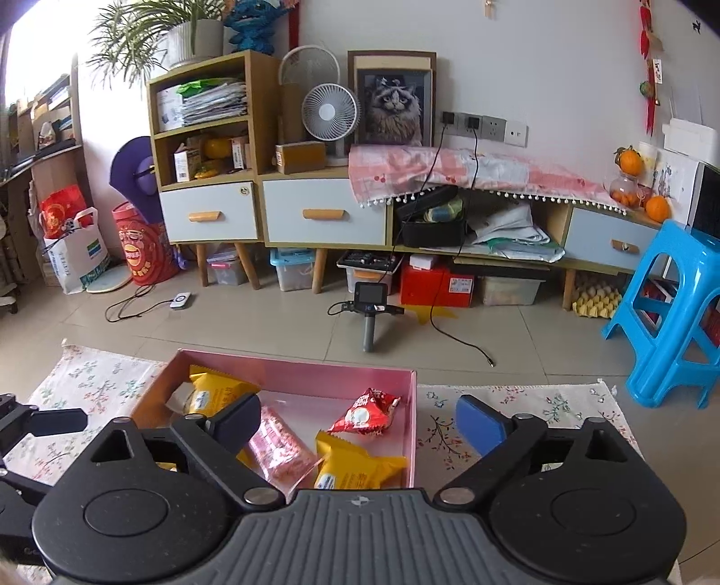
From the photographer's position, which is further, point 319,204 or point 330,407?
point 319,204

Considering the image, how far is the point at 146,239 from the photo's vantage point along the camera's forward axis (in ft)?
3.604

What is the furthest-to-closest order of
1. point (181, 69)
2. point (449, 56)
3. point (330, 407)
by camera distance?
1. point (449, 56)
2. point (181, 69)
3. point (330, 407)

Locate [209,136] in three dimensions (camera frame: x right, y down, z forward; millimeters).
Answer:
(-544, -652, 980)

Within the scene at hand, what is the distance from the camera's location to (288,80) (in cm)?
87.6

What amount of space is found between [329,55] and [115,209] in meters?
1.035

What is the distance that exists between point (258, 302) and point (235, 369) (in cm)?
79.9

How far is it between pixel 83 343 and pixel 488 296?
56.54 inches

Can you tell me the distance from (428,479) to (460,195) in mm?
795

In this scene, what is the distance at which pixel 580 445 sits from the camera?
0.223 ft

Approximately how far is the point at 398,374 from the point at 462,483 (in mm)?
239

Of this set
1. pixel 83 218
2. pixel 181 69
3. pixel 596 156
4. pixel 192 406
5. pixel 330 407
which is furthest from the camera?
pixel 83 218

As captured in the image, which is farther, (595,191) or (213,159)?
(213,159)

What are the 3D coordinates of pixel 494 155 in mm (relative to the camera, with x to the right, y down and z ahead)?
(416, -512, 902)

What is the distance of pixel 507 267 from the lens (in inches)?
37.16

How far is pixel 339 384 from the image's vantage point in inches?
12.38

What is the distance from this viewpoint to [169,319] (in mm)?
1001

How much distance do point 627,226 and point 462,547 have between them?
3.765 ft

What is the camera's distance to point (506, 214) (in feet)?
2.978

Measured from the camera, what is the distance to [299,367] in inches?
12.22

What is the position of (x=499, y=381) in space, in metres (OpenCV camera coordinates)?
(0.351, 0.161, 0.791)

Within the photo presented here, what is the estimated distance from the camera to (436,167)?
835 millimetres

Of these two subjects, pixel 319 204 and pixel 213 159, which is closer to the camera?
pixel 319 204
